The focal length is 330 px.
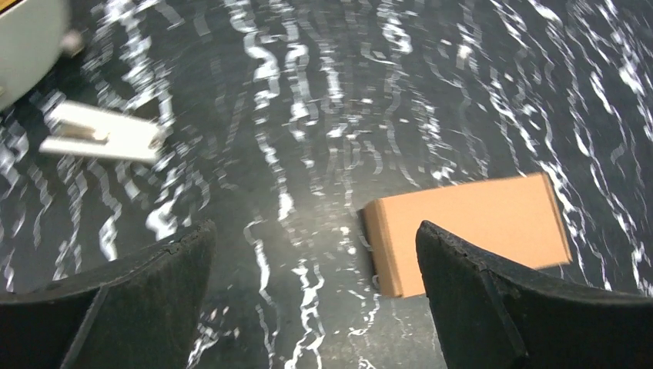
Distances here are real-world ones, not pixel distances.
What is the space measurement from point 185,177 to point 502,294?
32.8 cm

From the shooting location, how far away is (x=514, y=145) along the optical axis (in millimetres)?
396

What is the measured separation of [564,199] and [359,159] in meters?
0.25

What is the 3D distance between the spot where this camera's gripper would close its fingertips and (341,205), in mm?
211

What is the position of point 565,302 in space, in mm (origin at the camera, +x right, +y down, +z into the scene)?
(45, 21, 61)

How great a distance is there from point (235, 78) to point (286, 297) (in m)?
0.25

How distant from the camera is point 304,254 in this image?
343 mm

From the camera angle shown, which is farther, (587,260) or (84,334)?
(587,260)

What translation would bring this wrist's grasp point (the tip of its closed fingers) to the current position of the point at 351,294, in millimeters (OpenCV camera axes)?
(34, 92, 190)

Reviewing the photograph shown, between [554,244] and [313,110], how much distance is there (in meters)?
0.28

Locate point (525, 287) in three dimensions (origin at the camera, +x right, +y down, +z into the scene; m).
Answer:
(0.047, 0.023, 0.076)

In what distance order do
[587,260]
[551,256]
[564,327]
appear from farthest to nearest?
1. [587,260]
2. [551,256]
3. [564,327]

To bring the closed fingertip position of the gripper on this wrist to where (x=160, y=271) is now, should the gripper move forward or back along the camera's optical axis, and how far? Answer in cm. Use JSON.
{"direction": "back", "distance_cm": 5.1}

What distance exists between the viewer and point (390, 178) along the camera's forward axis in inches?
14.59

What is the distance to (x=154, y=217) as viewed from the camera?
0.34 m

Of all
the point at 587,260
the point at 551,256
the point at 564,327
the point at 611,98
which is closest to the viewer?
the point at 564,327

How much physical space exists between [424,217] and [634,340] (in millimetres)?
264

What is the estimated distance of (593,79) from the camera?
0.43 meters

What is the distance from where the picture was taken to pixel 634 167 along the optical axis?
0.41m

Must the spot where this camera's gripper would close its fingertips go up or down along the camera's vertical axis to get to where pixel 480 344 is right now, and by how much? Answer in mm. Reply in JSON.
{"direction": "down", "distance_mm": 26}

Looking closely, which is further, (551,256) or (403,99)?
(403,99)

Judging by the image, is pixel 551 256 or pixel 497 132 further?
pixel 497 132

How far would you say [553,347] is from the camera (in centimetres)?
6.3

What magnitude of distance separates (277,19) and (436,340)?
40.3cm

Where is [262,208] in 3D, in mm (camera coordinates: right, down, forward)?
(-61, 22, 349)

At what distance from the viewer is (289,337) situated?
324mm

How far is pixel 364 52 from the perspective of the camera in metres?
0.40
